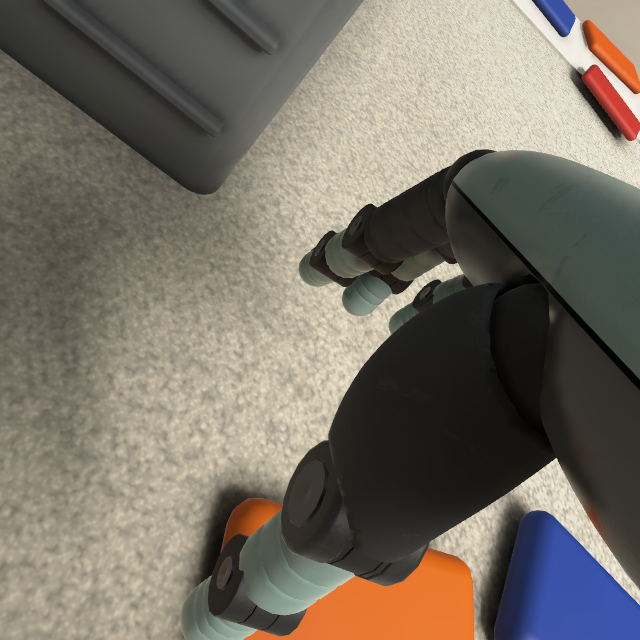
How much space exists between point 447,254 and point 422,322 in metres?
0.096

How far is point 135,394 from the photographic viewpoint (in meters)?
0.227

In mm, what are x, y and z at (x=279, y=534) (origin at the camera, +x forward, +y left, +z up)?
(106, 8, -41)

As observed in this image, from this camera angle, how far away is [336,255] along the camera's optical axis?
17.5cm

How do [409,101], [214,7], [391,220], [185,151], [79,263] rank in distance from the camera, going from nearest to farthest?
[391,220] → [214,7] → [79,263] → [185,151] → [409,101]

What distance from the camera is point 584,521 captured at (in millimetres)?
367

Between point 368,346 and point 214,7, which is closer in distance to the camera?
point 214,7

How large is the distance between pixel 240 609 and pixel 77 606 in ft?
0.348

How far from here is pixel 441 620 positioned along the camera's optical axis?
0.788ft

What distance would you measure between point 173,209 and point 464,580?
225mm

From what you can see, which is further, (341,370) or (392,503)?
(341,370)

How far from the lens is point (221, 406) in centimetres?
24.7

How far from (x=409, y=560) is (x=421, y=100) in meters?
0.443

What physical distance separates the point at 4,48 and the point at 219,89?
0.349ft

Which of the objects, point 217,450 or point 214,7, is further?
point 217,450

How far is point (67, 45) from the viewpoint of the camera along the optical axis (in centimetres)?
24.3

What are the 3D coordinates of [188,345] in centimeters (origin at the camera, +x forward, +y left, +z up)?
(25.0, 5.9, -1.1)

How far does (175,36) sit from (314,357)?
15.9 centimetres

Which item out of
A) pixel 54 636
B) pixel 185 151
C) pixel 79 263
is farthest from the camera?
pixel 185 151

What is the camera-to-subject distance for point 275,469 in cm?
25.0

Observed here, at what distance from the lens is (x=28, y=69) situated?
25.9cm

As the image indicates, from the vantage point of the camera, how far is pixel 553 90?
0.677m

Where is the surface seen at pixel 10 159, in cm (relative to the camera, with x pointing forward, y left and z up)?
(23.6, 13.2, 6.8)
